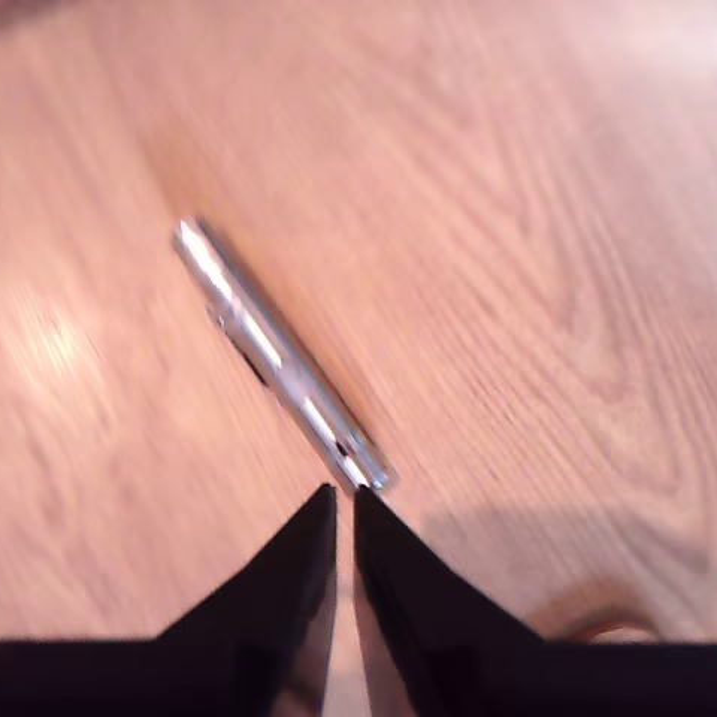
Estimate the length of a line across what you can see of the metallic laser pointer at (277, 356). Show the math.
Actual size ≈ 1.9 cm
Endpoints: (255, 373), (299, 341)
Apparent size = √((299 - 255)² + (373 - 341)²) = 54 px
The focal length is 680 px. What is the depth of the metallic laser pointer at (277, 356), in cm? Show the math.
Distance = focal length × actual size / apparent size = 680 × 1.9 / 54 = 23.9 cm
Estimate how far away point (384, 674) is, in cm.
9.5
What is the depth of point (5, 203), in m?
0.24
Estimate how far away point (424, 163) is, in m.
0.25
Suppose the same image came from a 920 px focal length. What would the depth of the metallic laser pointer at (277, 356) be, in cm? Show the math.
Distance = focal length × actual size / apparent size = 920 × 1.9 / 54 = 32.4 cm
